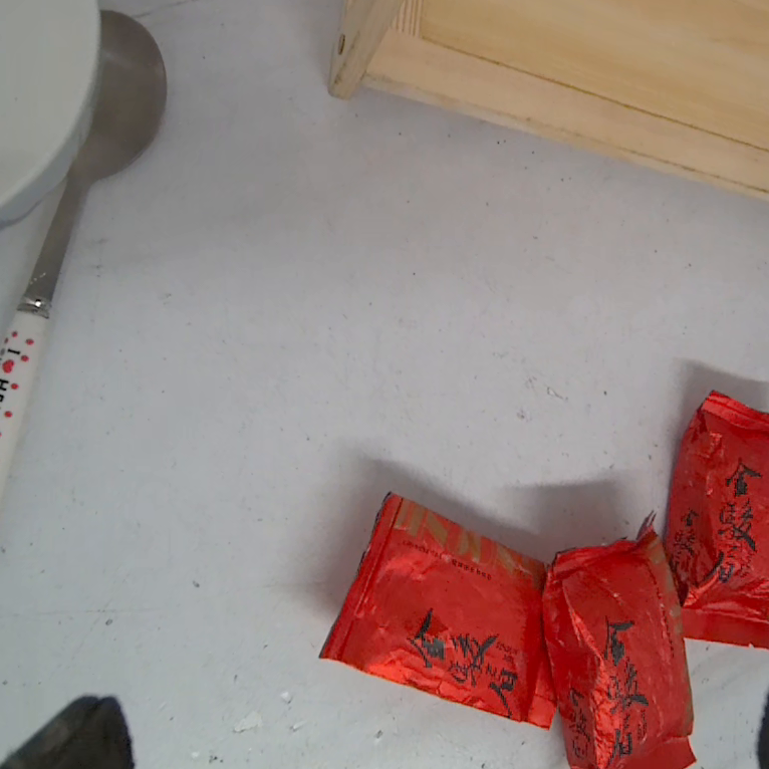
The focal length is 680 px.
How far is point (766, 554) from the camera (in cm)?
27.7
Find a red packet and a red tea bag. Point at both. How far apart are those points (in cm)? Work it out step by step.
Red packet: at (435, 624), depth ~ 23.4 cm
Red tea bag: at (615, 642), depth ~ 24.6 cm
Offset in the image plane ~ 6.6 cm
Depth offset = 24.6 - 23.4 = 1.2 cm
Distance = sqrt(offset in the image plane**2 + depth offset**2) = sqrt(6.6**2 + 1.2**2) = 6.7 cm
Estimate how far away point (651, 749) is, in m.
0.254
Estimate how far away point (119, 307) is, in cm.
22.7
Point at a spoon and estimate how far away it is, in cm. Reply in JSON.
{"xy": [126, 114], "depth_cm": 22.1}
